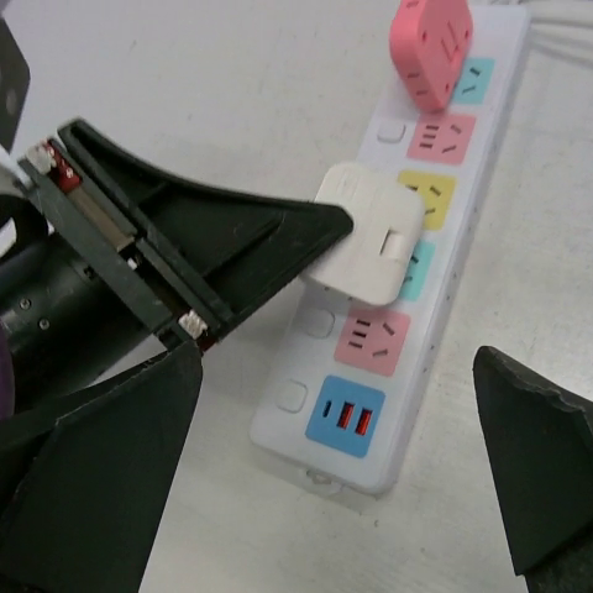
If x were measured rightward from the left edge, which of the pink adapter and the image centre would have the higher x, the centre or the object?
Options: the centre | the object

the object

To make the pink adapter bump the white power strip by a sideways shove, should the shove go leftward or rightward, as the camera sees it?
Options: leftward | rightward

leftward

